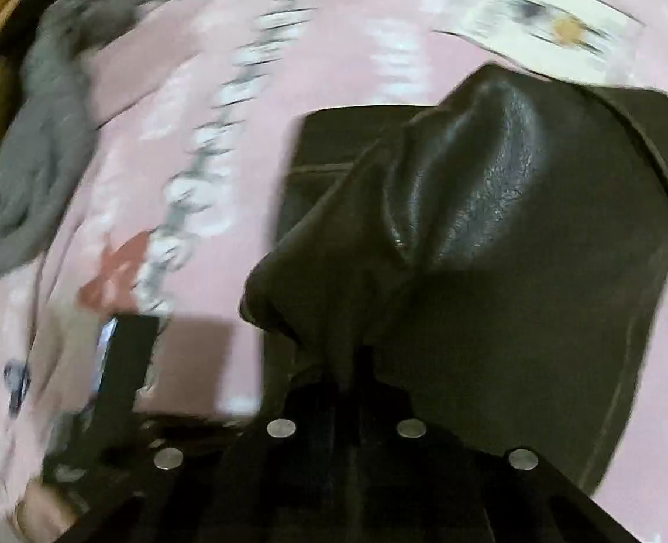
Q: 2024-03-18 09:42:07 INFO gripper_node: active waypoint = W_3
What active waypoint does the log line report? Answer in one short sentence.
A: The active waypoint is W_3.
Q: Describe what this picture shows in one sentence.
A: A black gripper reaches over a dark, shiny, stitched item lying on a pink printed fabric, with a bunched grey cloth off to one side.
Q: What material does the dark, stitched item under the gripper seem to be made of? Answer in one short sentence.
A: It seems to be made of leather or a leather-like material.
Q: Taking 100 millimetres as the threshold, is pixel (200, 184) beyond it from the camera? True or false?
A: true
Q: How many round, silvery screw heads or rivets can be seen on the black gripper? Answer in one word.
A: Four
